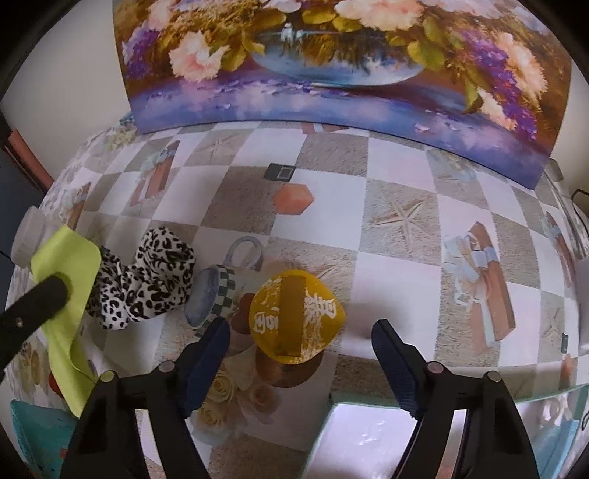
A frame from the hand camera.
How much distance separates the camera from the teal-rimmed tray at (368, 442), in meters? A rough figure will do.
approximately 0.10 meters
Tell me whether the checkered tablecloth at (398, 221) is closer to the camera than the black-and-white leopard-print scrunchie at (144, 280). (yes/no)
no
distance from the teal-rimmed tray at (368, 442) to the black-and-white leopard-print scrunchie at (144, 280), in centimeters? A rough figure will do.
approximately 18 centimeters
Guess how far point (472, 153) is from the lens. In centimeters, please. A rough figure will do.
approximately 18 centimeters
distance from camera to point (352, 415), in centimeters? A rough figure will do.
approximately 10 centimeters
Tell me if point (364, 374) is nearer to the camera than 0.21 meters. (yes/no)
yes
